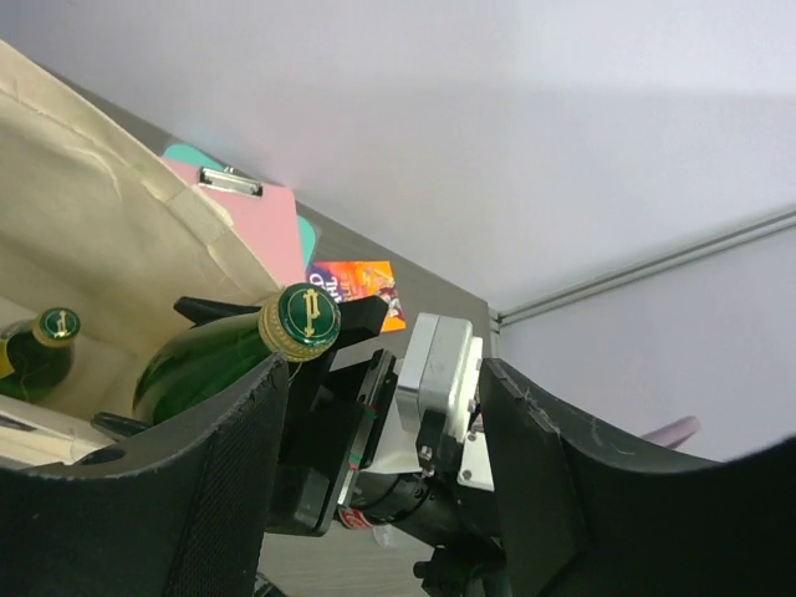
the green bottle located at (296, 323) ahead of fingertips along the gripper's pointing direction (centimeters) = 2.1
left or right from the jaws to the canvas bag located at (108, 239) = left
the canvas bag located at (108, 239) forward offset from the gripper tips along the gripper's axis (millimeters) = 189
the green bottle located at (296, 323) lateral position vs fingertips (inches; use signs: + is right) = -1.3
